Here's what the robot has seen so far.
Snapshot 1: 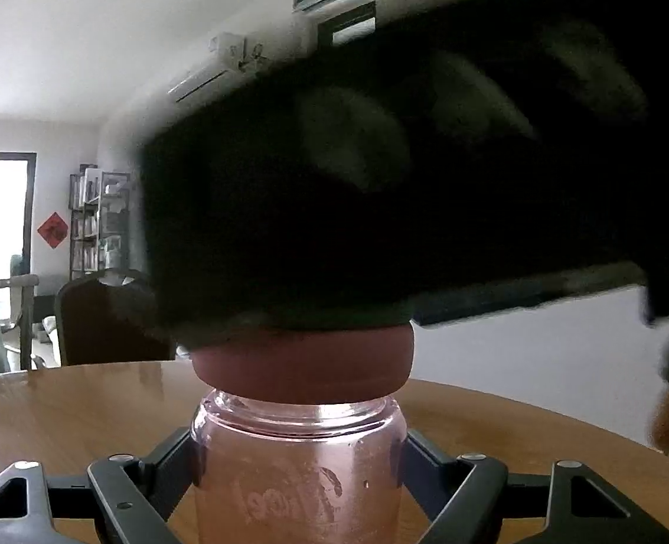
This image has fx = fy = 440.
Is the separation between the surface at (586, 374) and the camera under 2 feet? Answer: nope
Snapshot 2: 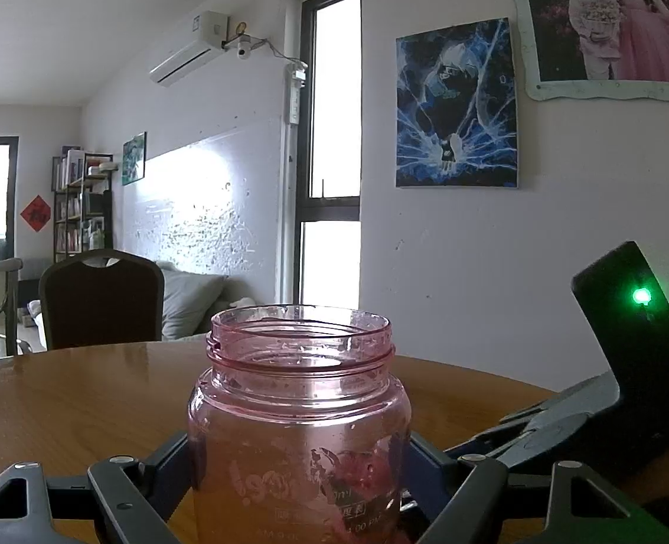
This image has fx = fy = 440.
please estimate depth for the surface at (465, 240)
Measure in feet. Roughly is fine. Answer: 5 feet
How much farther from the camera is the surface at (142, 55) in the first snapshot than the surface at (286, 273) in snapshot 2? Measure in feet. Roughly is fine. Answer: 3 feet
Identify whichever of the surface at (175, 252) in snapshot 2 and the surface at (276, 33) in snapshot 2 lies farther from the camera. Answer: the surface at (175, 252) in snapshot 2
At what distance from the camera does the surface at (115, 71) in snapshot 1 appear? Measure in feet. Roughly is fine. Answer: 11 feet
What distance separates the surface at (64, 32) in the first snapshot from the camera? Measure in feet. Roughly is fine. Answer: 9 feet
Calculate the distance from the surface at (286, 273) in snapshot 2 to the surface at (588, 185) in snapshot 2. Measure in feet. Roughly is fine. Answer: 5 feet
